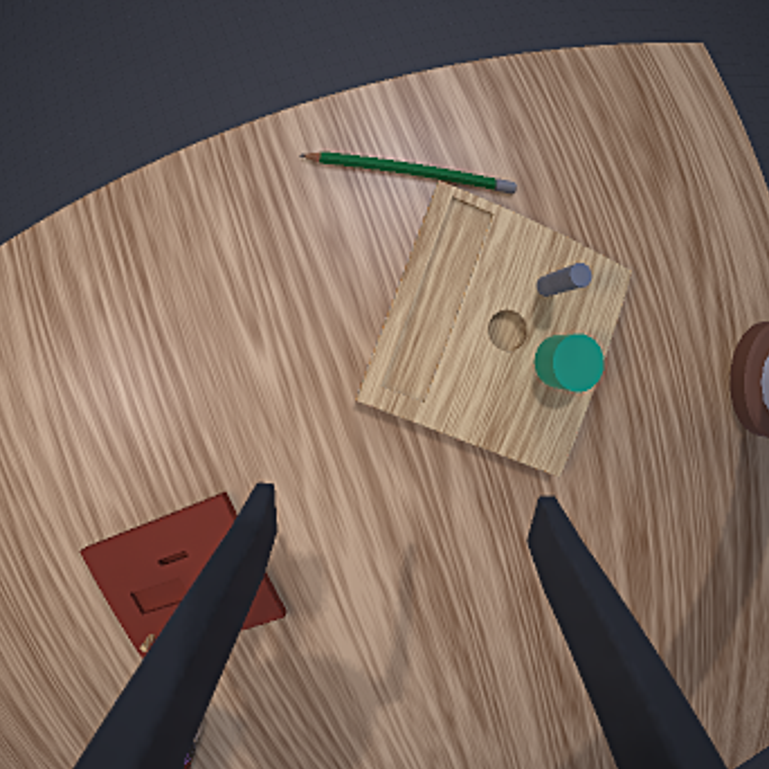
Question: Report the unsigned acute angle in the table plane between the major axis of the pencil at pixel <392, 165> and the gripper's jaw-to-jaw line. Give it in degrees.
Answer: 5 deg

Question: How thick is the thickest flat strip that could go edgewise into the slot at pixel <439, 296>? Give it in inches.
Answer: 1.0 inches

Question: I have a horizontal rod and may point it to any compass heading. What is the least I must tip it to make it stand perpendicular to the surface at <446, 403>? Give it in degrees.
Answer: 90 deg

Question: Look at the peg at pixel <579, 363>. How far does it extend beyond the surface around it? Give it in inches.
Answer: 1.1 inches

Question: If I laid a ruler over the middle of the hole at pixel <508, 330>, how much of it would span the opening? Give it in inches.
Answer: 1.0 inches

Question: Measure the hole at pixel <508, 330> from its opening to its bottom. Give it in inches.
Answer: 0.5 inches

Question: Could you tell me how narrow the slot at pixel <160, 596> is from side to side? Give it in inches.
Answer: 0.7 inches

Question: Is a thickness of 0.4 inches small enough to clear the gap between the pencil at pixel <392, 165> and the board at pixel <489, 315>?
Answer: No

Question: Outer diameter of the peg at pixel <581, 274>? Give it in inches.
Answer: 0.5 inches

